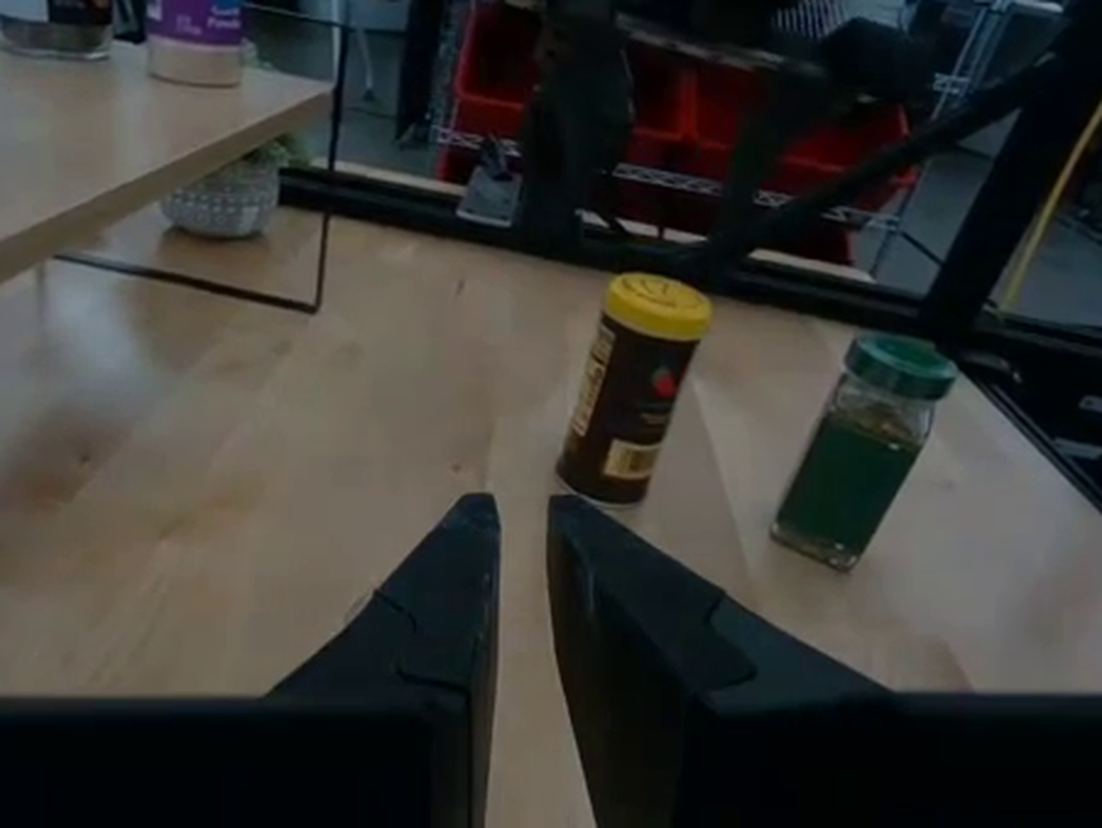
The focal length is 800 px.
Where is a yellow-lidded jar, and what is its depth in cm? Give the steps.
Pixel: (655, 322)
Edges: (585, 374), (673, 403)
Apparent size = √((673 − 585)² + (403 − 374)²) = 93 px
Actual size ≈ 4.3 cm
Distance = focal length × actual size / apparent size = 800 × 4.3 / 93 = 37.0 cm
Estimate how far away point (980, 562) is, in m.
0.409
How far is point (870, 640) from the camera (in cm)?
34.2
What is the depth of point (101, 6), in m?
0.397
